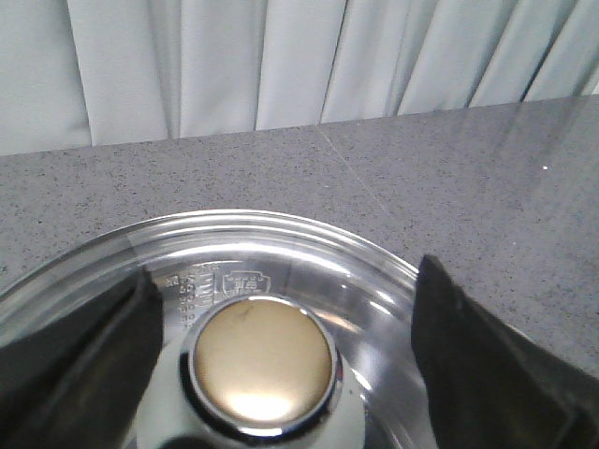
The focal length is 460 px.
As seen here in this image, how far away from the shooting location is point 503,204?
0.530 m

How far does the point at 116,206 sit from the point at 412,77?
41.8cm

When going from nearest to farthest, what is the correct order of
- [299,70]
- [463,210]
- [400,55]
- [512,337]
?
1. [512,337]
2. [463,210]
3. [299,70]
4. [400,55]

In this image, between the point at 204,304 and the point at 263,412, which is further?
the point at 204,304

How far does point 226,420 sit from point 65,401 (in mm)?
51

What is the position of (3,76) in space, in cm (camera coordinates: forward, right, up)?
(42.0, -27.0, 11.6)

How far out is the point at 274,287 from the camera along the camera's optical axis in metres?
0.255

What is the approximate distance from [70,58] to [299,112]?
26.7 cm

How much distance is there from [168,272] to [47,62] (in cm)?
30.4

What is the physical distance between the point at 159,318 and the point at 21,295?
120 millimetres

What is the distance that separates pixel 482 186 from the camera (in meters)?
0.553

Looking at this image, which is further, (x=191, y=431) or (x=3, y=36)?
(x=3, y=36)

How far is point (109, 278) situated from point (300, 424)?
13.7cm

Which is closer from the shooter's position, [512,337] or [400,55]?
[512,337]

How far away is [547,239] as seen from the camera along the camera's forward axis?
49.1 centimetres

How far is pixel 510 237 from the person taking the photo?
485mm

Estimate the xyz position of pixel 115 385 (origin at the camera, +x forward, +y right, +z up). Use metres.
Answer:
(0.087, -0.035, -0.034)

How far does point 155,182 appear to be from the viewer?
47.1 cm

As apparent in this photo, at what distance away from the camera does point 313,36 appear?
0.522 m

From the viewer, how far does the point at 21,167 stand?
0.460m

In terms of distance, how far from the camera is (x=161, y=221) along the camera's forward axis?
238mm

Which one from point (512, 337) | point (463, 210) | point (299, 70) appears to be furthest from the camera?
point (299, 70)

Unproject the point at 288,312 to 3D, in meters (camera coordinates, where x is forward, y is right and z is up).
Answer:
(0.138, -0.003, -0.033)
